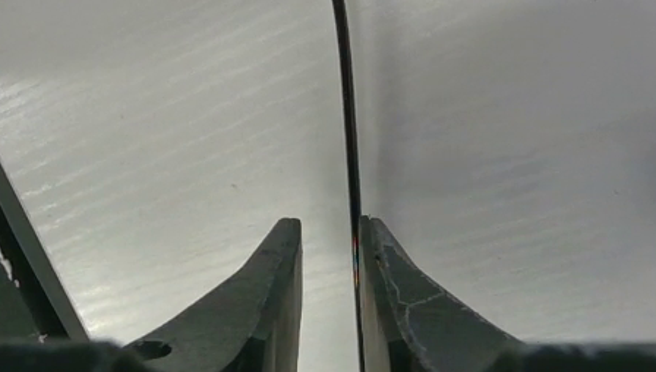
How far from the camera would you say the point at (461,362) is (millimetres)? Depth: 69 mm.
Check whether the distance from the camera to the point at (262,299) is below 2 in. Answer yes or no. no
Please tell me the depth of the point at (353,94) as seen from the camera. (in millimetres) The depth is 157 mm.
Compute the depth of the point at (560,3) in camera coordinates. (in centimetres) Its depth is about 14.1 cm.
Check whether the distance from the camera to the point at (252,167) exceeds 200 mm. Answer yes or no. no
